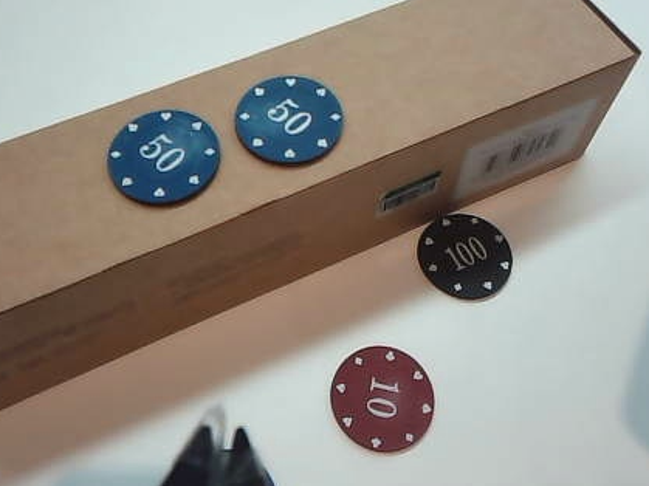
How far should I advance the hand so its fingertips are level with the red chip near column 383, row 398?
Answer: 126 millimetres.
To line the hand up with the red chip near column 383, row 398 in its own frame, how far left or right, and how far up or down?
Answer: Right by 44 millimetres, then down by 122 millimetres.
